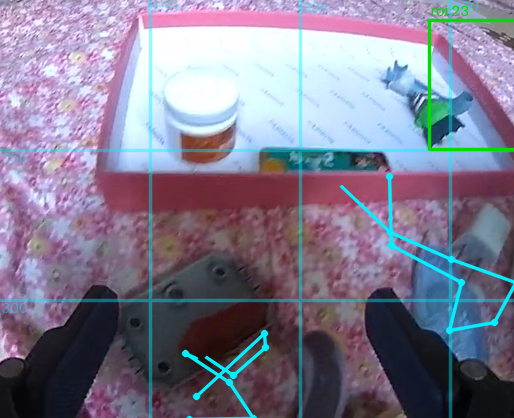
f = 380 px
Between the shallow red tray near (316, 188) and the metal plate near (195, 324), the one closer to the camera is the metal plate.
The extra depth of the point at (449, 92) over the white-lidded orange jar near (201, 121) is 110 millimeters.
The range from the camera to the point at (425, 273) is 179 millimeters.
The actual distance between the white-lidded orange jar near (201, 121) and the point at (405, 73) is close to 183 millimeters.
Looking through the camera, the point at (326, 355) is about 143 millimeters away.
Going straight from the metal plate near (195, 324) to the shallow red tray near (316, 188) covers 92 millimeters.
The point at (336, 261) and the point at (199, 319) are 76 millimeters apart.
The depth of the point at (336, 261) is 187 millimeters.
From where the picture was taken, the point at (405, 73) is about 272 millimeters away.
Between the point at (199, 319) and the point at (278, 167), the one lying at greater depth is the point at (278, 167).
